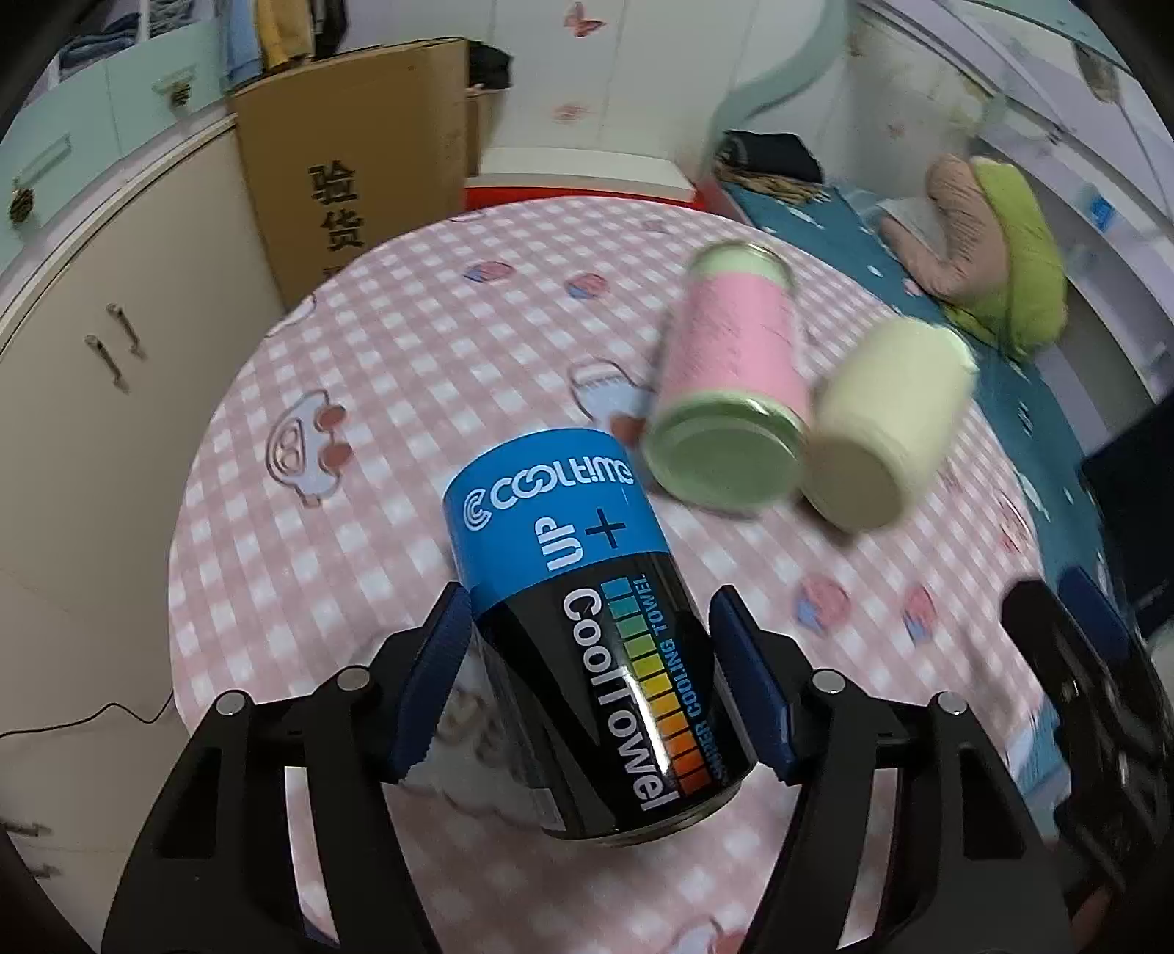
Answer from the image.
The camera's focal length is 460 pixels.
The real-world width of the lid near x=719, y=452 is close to 60 mm.
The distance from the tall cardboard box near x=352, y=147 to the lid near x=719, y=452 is 918 mm.
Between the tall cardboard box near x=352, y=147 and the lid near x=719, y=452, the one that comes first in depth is the lid.
